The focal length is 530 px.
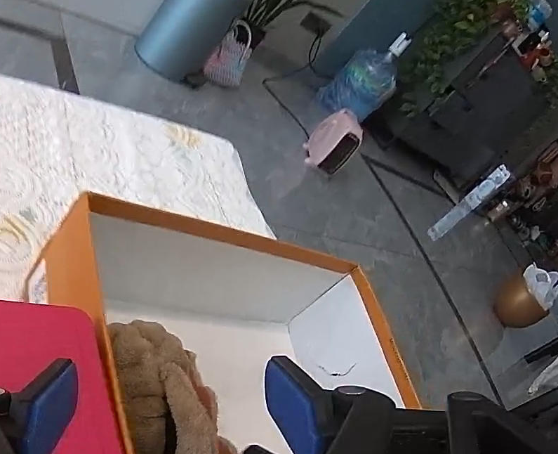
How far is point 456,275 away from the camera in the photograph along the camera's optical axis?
90.55 inches

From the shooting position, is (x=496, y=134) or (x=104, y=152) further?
(x=496, y=134)

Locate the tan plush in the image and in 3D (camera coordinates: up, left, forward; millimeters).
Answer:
(163, 393), at (-86, 58, 257)

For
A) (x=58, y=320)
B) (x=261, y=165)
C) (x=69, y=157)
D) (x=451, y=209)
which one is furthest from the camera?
(x=451, y=209)

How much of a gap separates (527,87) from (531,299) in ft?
4.118

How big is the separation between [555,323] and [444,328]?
1608mm

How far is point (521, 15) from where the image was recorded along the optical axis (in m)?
2.308

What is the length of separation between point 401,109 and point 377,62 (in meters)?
0.331

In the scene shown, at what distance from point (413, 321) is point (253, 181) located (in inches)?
28.03

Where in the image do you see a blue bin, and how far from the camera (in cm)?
[191, 13], 152.0 cm

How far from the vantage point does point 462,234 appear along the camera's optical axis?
9.201 feet

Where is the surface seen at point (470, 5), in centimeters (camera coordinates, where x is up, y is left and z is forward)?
(105.7, -97.6, 227.5)

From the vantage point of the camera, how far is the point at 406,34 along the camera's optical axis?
2.332 metres

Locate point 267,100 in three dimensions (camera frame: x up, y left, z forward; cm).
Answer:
(51.2, 3.5, 208.9)

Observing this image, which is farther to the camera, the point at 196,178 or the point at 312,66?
the point at 312,66

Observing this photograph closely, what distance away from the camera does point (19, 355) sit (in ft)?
0.646

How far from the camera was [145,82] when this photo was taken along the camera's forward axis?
1539mm

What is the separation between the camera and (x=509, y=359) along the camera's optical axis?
219.4cm

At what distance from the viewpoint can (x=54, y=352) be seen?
0.690 feet
